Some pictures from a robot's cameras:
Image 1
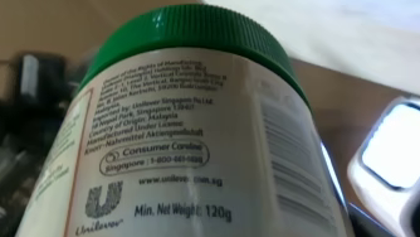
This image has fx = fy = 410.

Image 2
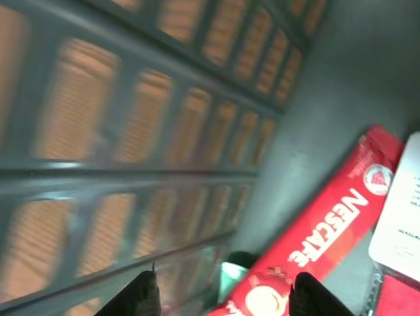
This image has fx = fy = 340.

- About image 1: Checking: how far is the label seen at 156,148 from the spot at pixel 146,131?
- Roughly 0.4 cm
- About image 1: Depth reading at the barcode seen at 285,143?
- Roughly 7.7 cm
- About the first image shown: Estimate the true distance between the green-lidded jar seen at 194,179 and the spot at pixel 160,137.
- Roughly 1.0 cm
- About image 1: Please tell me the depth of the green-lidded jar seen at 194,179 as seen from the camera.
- Roughly 6.4 cm
